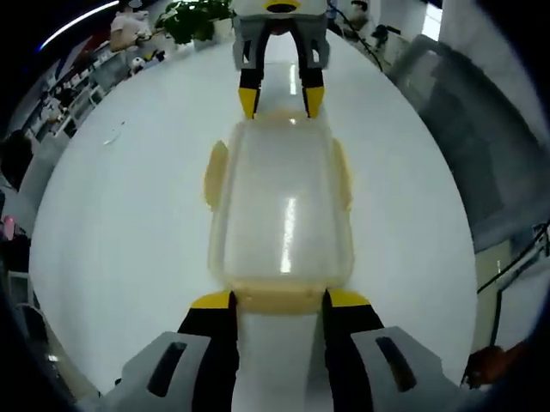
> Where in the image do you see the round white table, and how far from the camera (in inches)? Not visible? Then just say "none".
x=129, y=223, 5.9 inches
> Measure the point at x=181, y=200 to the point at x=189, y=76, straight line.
14.3 inches
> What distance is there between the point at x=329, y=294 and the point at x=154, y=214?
6.9 inches
